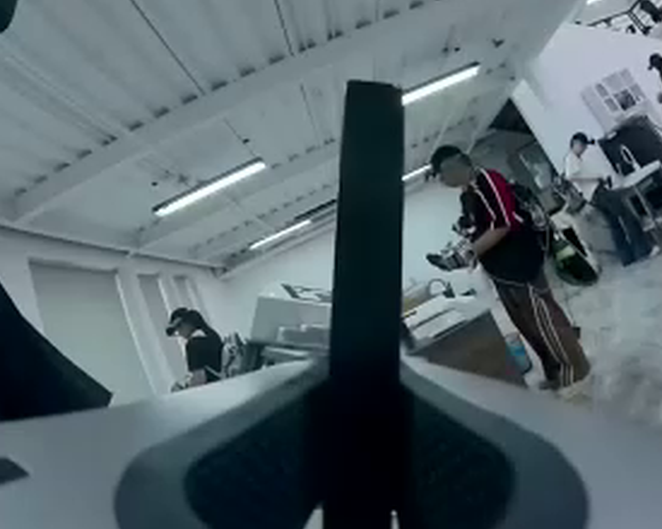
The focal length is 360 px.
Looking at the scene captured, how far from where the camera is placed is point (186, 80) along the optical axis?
182.1cm

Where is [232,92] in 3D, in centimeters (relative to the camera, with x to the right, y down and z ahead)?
(-61.5, -101.7, 200.0)

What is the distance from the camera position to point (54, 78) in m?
1.386

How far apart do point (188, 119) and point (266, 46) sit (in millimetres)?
643

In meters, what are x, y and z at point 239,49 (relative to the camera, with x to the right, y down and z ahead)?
(-0.526, -1.160, 1.744)

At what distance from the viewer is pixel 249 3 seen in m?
1.472

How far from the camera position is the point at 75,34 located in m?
1.231

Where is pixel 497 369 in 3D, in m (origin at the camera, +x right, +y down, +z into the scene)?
(0.690, 0.464, 1.470)

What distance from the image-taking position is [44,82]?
54.50 inches

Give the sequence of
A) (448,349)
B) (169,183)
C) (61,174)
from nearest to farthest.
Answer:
(448,349)
(61,174)
(169,183)

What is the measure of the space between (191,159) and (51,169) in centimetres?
97.8

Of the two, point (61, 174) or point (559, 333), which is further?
point (61, 174)

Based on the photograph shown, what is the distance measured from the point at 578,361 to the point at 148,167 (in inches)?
114.55

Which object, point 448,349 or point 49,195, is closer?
point 448,349

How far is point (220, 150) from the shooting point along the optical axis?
2609 mm

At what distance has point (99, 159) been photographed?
2043 mm

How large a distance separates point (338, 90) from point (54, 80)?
1870mm

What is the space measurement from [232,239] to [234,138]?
133.5 centimetres

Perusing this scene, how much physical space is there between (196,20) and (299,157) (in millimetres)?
1820

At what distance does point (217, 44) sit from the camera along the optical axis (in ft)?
5.420

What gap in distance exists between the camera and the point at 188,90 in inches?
74.87

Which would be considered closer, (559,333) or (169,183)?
(559,333)

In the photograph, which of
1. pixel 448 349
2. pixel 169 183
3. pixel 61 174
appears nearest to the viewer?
pixel 448 349
